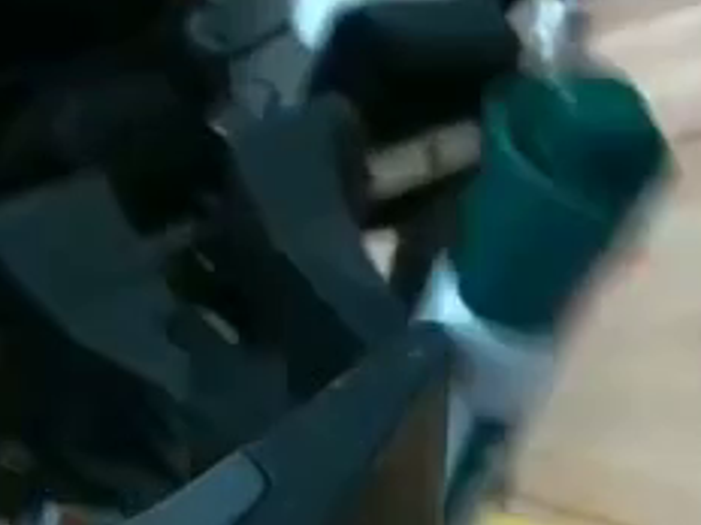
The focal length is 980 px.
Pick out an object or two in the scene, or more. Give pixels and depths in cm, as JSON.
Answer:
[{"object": "green cap", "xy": [560, 191], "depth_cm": 9.2}]

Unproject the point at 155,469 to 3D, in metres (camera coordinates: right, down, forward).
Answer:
(-0.029, 0.032, 0.162)

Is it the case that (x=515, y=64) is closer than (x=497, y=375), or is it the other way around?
(x=497, y=375)

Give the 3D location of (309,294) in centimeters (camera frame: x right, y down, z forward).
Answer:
(-0.6, 0.5, 16.5)

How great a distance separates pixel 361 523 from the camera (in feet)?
0.244

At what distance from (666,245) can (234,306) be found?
37.7 cm

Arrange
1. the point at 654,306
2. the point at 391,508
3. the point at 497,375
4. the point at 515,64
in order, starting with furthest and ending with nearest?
the point at 654,306, the point at 515,64, the point at 497,375, the point at 391,508

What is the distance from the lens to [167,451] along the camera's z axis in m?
0.157

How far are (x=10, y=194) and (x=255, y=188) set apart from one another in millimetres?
42

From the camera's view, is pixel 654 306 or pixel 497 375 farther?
pixel 654 306

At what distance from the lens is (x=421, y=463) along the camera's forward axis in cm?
9.1

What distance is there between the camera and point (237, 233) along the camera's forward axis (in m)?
0.181

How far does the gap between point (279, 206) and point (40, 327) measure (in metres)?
0.041

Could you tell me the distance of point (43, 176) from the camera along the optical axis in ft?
0.603

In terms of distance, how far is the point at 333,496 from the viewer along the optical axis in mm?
71

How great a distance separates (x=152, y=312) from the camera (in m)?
0.156

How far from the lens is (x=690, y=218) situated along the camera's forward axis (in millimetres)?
504

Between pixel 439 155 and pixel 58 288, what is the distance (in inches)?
3.74
